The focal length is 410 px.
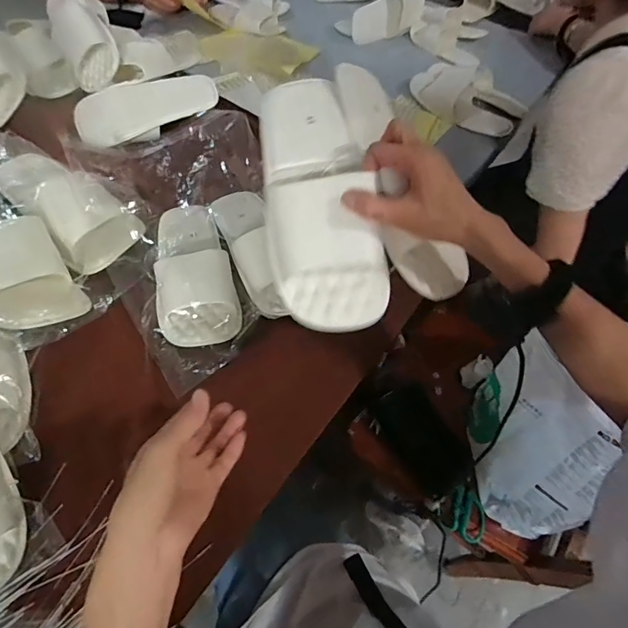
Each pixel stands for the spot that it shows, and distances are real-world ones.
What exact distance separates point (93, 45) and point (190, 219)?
38.9cm

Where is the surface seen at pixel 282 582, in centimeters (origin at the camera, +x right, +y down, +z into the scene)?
(-4.1, 34.6, 53.1)

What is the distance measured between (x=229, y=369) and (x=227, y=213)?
0.801 ft

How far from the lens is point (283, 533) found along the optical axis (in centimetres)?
58.8

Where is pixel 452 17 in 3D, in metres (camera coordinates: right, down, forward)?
(0.426, -0.913, 1.269)

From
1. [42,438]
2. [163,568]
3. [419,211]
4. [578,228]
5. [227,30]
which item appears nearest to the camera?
[163,568]

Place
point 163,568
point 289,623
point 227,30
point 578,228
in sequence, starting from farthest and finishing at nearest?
point 227,30 > point 578,228 > point 289,623 > point 163,568

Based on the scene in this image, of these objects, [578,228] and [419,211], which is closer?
[419,211]

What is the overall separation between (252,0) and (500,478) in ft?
4.708

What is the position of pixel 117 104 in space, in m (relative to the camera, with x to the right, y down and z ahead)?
(-0.334, -0.357, 0.702)

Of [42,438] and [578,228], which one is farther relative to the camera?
[578,228]

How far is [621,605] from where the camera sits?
0.995ft

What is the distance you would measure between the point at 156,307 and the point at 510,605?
114.9cm

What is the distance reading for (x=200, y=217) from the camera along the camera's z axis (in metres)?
0.591

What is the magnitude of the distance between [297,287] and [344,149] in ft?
0.475

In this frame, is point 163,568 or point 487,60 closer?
point 163,568

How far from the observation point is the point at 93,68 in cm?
70.3

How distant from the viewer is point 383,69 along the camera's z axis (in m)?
1.162

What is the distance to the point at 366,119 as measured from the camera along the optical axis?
1.439 feet

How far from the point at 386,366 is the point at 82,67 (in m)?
0.788

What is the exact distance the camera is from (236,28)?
1166mm

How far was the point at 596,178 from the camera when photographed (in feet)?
2.094

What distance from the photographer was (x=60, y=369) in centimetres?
46.5
